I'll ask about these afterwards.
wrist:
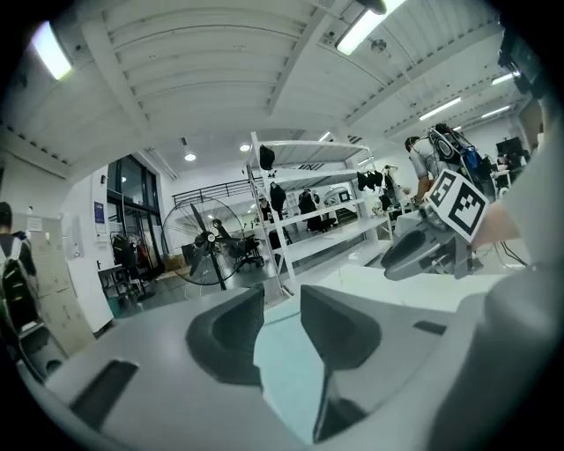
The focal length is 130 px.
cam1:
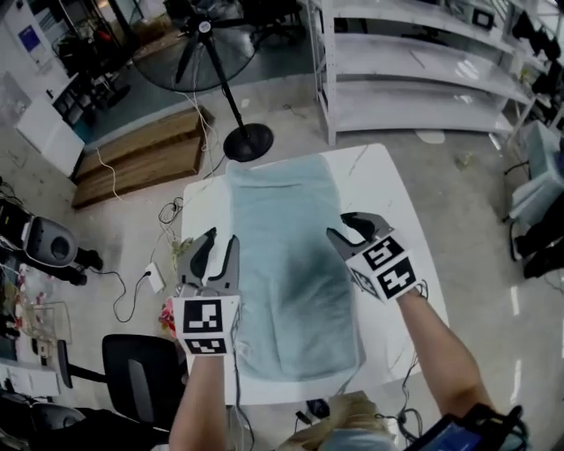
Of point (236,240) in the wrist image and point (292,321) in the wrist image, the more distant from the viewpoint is point (236,240) in the wrist image.
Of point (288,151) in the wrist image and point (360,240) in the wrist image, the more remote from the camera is point (360,240) in the wrist image.
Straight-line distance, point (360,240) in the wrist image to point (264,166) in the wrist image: 2.47 m.
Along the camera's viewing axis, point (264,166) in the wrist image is 1.21 m out.
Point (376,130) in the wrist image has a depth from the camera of 3.03 m.
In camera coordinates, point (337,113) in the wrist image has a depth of 2.22 m.
